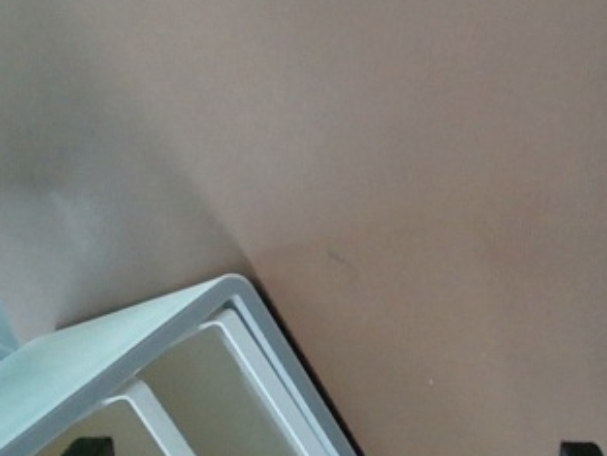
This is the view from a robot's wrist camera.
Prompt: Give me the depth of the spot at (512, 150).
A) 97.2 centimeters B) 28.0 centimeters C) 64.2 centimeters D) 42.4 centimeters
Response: B

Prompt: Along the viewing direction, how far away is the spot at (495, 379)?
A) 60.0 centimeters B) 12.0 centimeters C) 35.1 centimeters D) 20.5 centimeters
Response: C

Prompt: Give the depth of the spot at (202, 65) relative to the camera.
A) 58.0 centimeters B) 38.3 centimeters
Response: B

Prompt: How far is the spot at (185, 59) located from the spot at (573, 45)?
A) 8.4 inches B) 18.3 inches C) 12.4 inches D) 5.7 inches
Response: A

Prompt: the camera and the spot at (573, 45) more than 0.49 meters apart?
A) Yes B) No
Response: B

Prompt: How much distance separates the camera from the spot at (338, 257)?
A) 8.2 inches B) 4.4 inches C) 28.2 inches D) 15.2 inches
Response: D

